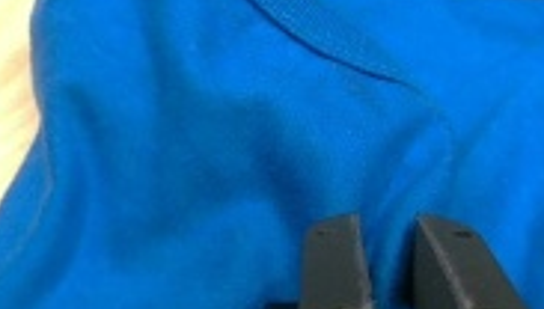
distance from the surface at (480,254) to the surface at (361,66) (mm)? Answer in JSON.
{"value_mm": 72}
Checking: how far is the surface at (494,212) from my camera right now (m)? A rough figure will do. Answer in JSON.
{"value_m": 0.13}
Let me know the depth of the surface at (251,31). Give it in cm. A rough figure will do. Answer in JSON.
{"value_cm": 15}
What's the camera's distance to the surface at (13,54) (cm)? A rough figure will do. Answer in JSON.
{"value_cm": 19}
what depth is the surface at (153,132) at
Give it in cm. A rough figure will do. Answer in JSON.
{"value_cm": 13}
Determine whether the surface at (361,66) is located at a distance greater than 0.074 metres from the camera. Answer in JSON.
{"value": true}
